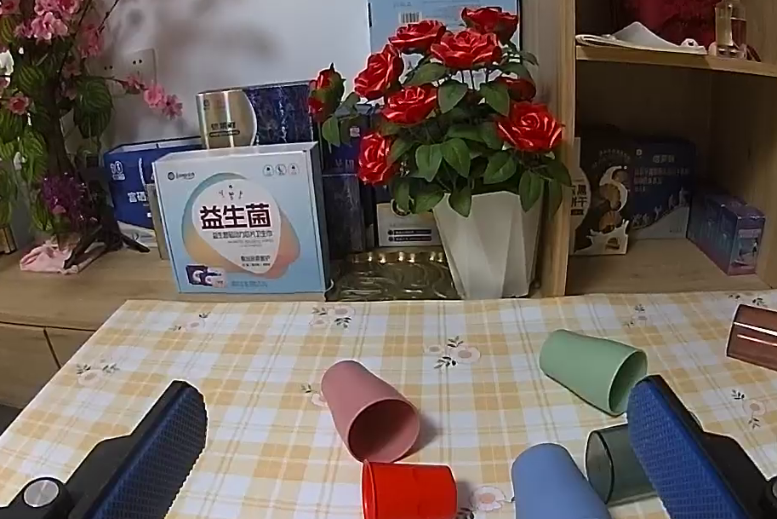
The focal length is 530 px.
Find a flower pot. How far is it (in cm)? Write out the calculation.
Position in the image: (490, 247)
Endpoints: (444, 249), (537, 241)
Size in pixels = sqrt((537 - 444)**2 + (249 - 241)**2) = 93 px
Real size ~ 13.6 cm
Distance = focal length * real size / size in pixels = 530 * 13.6 / 93 = 77.5 cm
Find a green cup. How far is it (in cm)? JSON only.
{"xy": [598, 371], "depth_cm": 48.4}
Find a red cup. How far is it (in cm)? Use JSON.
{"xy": [405, 498], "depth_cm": 35.2}
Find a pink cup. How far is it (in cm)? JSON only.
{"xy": [396, 429], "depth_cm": 47.4}
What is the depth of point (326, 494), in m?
0.413
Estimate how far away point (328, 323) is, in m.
0.700
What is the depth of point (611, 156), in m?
0.870
